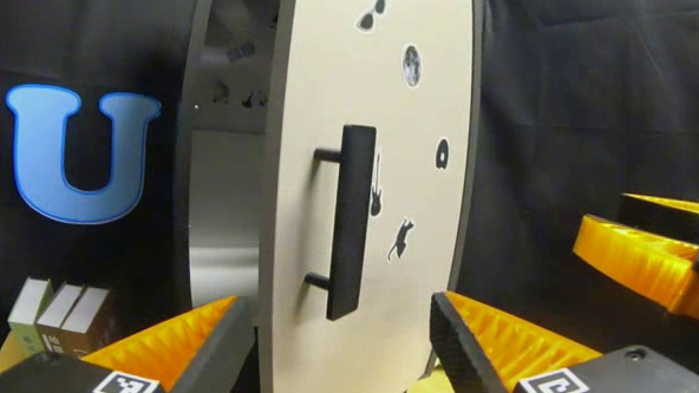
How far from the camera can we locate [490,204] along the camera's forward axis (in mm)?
1179

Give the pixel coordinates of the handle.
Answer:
(352,222)

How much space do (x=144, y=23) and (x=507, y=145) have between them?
108.8cm

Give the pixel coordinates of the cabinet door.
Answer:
[366, 164]

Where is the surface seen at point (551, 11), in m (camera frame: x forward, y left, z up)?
(0.960, -0.677, 0.644)

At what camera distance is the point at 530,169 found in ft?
3.61

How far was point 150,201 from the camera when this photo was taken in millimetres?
715

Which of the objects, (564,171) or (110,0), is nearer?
(110,0)

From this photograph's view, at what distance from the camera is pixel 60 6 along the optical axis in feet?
1.58

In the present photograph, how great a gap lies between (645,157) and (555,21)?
567 mm

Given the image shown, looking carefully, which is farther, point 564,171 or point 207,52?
point 564,171

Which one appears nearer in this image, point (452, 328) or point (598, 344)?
point (452, 328)

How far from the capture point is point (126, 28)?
588 millimetres

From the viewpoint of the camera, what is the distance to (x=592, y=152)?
97.0 cm

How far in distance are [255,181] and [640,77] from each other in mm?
1104

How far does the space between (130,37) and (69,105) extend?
0.20 metres

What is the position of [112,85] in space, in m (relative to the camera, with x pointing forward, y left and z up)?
(0.604, 0.467, 0.223)

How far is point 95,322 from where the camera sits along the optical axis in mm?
424

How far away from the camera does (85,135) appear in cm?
59.3
